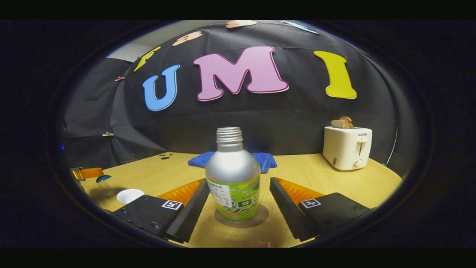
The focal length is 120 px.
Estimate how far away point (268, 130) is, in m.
0.490
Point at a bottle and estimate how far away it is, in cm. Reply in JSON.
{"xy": [233, 179], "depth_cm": 12.2}
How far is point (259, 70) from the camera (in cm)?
40.0
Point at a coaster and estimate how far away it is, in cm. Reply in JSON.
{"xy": [262, 216], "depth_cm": 18.1}
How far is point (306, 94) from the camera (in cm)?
39.6
